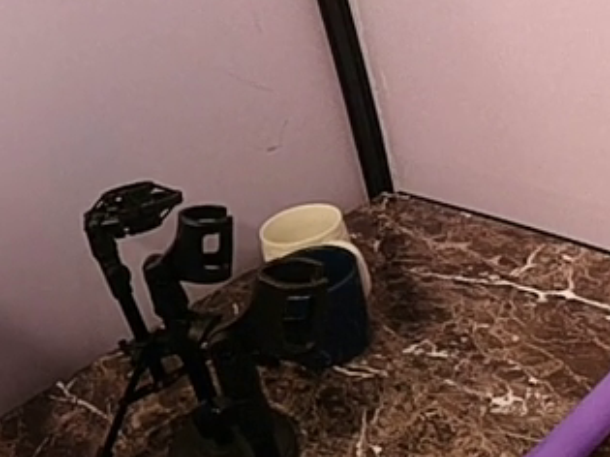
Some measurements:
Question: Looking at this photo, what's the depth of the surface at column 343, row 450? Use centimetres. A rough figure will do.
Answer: Depth: 51 centimetres.

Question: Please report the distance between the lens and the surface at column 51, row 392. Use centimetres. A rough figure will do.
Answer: Somewhere near 68 centimetres.

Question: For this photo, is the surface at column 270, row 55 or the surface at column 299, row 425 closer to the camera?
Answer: The closer one is the surface at column 299, row 425.

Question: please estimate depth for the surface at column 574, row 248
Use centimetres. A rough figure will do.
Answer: I'd estimate 69 centimetres.

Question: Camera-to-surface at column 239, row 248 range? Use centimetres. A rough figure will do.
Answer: Roughly 87 centimetres from the viewpoint.

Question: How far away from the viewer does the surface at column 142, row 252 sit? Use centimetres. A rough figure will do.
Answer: Around 79 centimetres.

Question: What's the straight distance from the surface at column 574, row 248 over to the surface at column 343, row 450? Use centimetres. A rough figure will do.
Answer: About 35 centimetres, straight-line.

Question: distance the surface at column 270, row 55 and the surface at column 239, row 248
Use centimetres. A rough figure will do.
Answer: roughly 26 centimetres

